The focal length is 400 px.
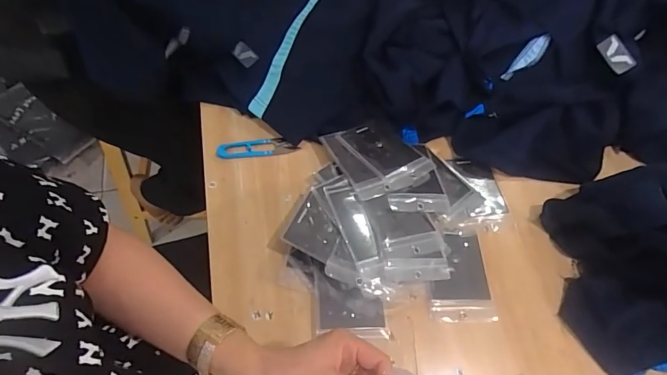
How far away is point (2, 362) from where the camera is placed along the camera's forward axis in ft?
0.688

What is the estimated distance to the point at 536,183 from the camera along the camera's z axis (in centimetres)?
61.1

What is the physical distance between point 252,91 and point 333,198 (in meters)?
0.219

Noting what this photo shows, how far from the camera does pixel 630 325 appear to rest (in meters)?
0.495

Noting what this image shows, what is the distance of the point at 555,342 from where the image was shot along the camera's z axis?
0.501 m

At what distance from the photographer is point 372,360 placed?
331 mm

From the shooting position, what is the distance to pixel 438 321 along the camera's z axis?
0.503 metres

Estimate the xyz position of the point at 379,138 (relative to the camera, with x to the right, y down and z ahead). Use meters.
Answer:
(0.069, -0.073, 0.598)

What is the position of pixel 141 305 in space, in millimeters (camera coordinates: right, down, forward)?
(-171, 105, 357)

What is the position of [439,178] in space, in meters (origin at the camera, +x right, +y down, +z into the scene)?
(0.153, -0.012, 0.578)

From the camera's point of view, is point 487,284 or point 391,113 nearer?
point 487,284

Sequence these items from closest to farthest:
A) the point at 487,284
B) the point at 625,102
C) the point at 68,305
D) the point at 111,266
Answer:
the point at 68,305 < the point at 111,266 < the point at 487,284 < the point at 625,102

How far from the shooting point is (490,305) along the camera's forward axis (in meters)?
0.514

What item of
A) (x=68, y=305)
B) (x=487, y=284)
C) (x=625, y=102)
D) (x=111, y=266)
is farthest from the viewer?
(x=625, y=102)

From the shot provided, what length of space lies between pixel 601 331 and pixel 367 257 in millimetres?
310

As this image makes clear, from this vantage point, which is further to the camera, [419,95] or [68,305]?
[419,95]

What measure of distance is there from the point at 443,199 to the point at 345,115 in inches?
7.65

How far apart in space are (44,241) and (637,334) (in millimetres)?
628

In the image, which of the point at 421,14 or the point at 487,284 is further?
the point at 421,14

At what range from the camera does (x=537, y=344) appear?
500 mm

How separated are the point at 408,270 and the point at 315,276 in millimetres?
118

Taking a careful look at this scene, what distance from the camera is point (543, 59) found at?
0.599 metres

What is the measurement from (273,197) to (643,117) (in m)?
0.556
